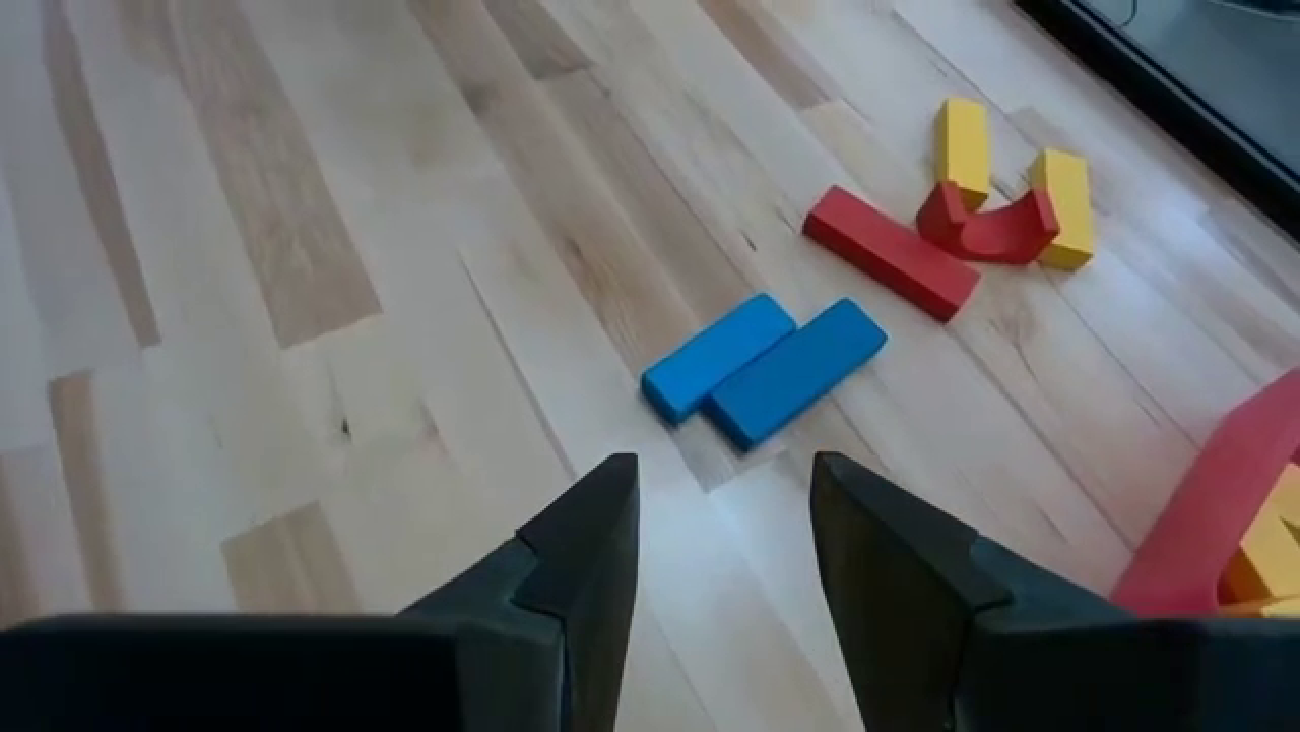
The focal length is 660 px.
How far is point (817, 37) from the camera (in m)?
0.441
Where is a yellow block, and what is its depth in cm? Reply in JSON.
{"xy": [1059, 173], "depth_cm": 37.9}
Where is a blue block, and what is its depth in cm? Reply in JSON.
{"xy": [734, 342], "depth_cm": 30.2}
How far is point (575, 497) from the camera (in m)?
0.087
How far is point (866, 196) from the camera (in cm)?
37.5
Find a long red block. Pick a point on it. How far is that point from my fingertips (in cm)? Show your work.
Where the fingertips would meet: pixel (725, 481), depth: about 10.9 cm
Long red block: pixel (878, 245), depth: about 34.0 cm
Forward = object depth - fingertip depth = 34.0 - 10.9 = 23.1 cm
Right of the fingertips: about 10.1 cm
Down from the fingertips: about -8.2 cm
Total distance = sqrt(forward^2 + right^2 + down^2) = sqrt(23.1^2 + 10.1^2 + (-8.2)^2) = 26.5 cm
